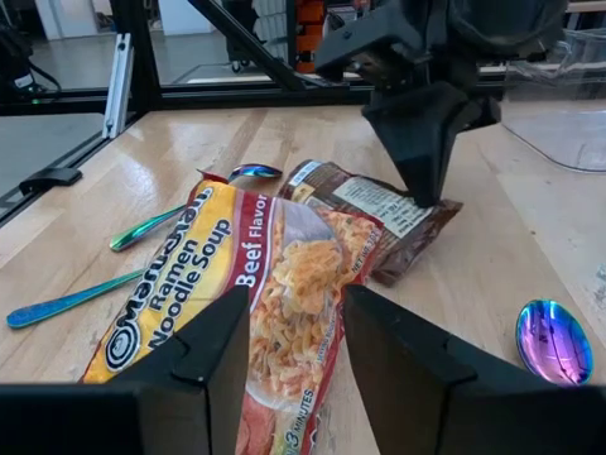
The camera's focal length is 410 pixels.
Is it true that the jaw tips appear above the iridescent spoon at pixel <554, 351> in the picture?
Yep.
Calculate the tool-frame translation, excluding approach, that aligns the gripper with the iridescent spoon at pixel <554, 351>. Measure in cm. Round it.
13 cm right; 6 cm down.
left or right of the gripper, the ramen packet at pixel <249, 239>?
Left.
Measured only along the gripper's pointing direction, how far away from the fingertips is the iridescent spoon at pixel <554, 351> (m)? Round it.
Roughly 0.06 m.
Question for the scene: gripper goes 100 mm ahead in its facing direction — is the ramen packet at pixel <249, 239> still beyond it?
Nope.
